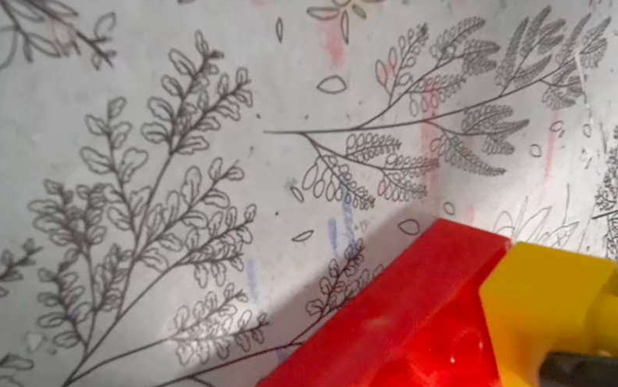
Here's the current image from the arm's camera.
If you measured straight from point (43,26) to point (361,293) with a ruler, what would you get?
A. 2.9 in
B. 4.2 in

A. 2.9 in

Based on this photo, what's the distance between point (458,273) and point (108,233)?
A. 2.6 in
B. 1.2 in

A. 2.6 in

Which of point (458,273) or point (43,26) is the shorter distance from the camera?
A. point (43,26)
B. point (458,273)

A. point (43,26)

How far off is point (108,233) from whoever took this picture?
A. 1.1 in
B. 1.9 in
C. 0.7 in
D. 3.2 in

D. 3.2 in

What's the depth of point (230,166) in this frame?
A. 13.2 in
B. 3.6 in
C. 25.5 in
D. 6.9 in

B. 3.6 in

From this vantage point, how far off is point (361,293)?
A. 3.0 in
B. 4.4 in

B. 4.4 in

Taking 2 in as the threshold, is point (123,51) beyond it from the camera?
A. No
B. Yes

B. Yes

